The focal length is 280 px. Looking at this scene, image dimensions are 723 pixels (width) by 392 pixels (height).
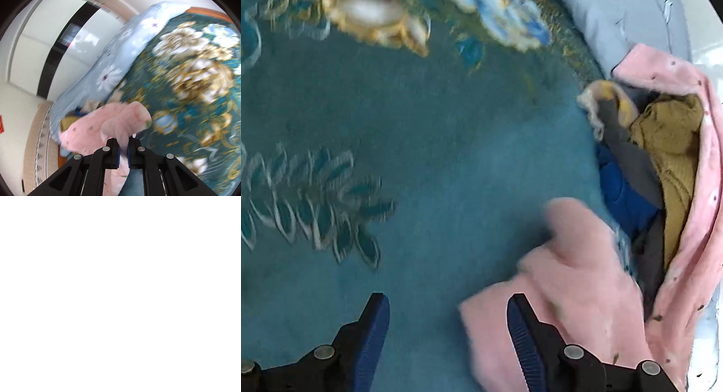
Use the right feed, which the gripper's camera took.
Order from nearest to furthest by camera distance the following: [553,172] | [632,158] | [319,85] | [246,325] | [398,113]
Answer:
1. [246,325]
2. [319,85]
3. [398,113]
4. [553,172]
5. [632,158]

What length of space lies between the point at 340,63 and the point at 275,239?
0.135m

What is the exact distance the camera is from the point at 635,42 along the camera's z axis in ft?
1.738

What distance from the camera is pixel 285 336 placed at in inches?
4.27

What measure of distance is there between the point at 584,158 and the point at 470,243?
0.221 metres

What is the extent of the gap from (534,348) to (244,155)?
0.579 feet

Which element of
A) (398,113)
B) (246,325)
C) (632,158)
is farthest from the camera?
(632,158)

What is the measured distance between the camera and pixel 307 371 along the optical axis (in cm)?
5.2

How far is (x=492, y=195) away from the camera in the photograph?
22.8cm

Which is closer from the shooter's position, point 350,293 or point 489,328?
point 350,293

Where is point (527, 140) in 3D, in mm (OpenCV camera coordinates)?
(48, -57, 277)

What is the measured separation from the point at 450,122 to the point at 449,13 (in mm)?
153

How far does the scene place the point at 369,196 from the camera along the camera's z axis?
0.163m

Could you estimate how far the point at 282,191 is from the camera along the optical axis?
12.8 cm

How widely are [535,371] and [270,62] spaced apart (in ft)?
0.763

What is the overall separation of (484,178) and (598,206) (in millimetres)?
195

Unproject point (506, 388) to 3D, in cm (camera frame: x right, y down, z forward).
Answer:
(2.3, 14.0, 16.7)

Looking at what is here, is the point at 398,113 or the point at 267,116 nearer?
the point at 267,116

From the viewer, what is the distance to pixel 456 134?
8.64 inches

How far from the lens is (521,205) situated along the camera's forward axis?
248 millimetres

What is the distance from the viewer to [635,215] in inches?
14.93

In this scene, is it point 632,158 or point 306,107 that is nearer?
point 306,107

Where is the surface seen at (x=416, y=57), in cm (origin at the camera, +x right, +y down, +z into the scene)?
(-5.3, -12.3, 21.6)
